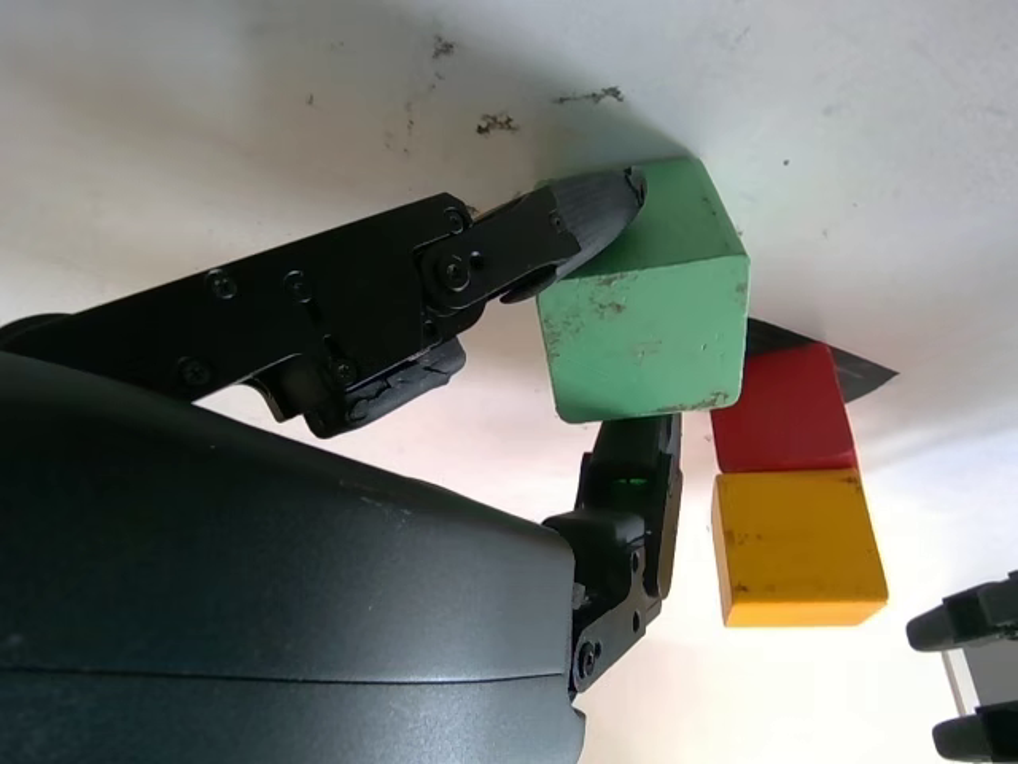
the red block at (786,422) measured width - 45 mm
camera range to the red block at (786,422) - 224 mm
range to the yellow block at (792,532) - 209 mm
